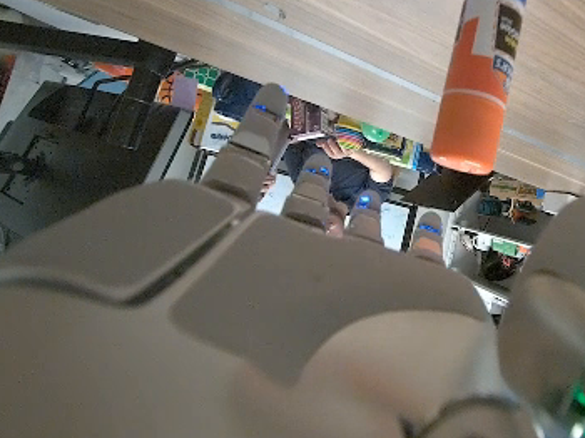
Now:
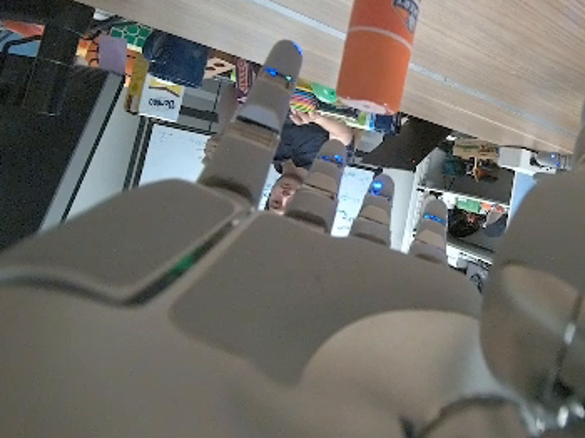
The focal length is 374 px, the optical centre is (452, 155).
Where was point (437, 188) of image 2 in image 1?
[471, 228]
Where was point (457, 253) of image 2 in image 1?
[491, 297]
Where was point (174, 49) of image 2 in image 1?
[239, 89]
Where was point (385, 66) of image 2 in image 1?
[481, 126]
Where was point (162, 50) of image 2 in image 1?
[229, 90]
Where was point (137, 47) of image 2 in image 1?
[207, 87]
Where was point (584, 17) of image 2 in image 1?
out of view
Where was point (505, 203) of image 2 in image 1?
hidden
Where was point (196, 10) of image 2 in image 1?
[269, 57]
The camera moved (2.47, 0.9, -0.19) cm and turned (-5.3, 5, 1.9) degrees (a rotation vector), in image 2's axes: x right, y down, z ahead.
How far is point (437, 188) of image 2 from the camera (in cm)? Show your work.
Match in image 1: (471, 228)
Lens distortion: small
Corrected for the turn = (471, 228) rotated by (5.3, -5, -1.9) degrees = (440, 192)
Disparity in y = 192 - 188 = 4 px, too small to triangulate
Estimated depth ~ 225.4 cm
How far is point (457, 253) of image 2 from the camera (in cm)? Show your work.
Match in image 1: (491, 297)
Lens distortion: small, but non-square pixels can throw off triangulation
Estimated depth ~ 198.3 cm
